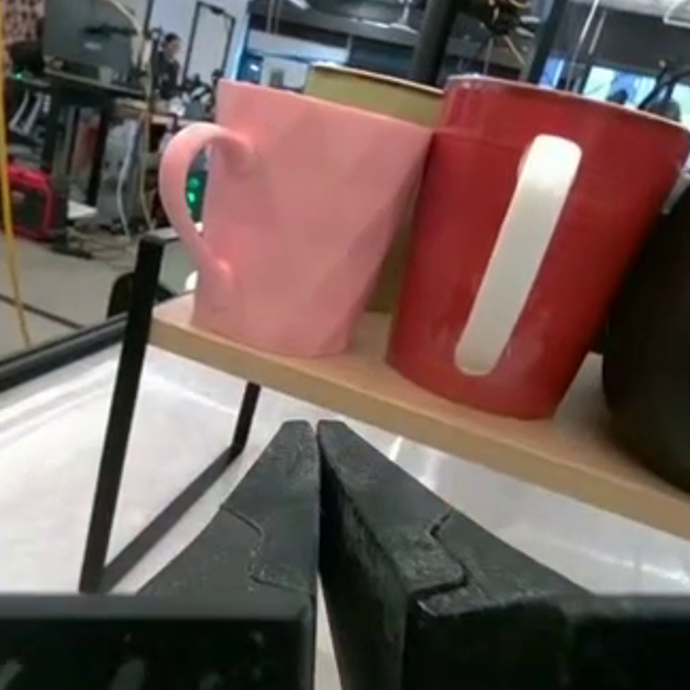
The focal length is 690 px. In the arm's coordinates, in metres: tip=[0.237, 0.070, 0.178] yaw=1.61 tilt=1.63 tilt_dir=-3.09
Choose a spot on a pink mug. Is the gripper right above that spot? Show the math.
Pink mug: at (297, 218)
Going straight down, the gripper lands: below the picture
Offset right in the picture ≈ 0.004 m
Offset up in the picture ≈ 0.173 m
Picture right, in the arm's axes = (cos(yaw), sin(yaw)) = (cos(1.61), sin(1.61)) = (-0.039, 0.999)
Picture up, in the arm's axes = (-sin(yaw), cos(yaw)) = (-0.999, -0.039)
Move = offset right × picture right + offset up × picture up = 0.004 × (-0.039, 0.999) + 0.173 × (-0.999, -0.039) = (-0.173, -0.003) m
Target = tip + move = (0.237, 0.070) + (-0.173, -0.003) = (0.064, 0.067) m
Length of the move = √((-0.173)² + (-0.003)²) = 0.173 m
Lined up (within 0.02 m)? 0.173 ≥ 0.02, so no
